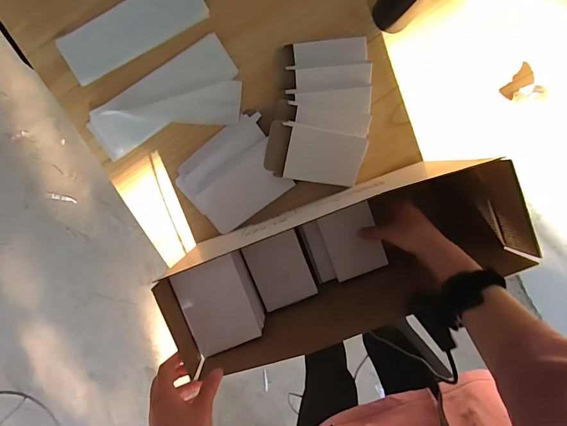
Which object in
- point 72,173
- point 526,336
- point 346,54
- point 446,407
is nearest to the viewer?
point 526,336

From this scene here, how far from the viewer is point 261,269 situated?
1.846ft

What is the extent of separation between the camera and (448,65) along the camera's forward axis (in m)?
0.76

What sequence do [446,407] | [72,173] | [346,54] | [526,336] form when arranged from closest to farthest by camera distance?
[526,336] < [446,407] < [346,54] < [72,173]

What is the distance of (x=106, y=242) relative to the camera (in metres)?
1.22

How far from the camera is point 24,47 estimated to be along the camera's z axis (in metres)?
0.62

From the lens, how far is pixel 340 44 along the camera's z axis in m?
0.61

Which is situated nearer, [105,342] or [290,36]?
[290,36]

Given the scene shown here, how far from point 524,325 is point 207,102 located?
1.840 ft

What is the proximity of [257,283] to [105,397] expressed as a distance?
1091mm

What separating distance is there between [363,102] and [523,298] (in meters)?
1.08

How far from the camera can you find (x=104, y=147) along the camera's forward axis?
0.64 meters

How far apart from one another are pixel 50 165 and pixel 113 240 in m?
0.31

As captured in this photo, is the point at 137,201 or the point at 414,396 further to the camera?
the point at 137,201

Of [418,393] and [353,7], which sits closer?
[418,393]

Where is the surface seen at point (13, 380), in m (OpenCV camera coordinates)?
(-0.940, 0.582, 1.255)

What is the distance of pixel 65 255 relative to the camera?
1.18m

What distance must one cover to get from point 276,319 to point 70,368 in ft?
3.53

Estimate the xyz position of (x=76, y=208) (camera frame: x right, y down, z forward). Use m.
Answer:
(-0.678, -0.014, 1.180)

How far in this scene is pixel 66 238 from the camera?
1.18 meters

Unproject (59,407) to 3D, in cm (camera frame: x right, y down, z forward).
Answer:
(-77.4, 67.2, 124.4)

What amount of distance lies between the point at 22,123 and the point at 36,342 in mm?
732

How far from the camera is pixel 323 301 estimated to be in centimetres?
54.4
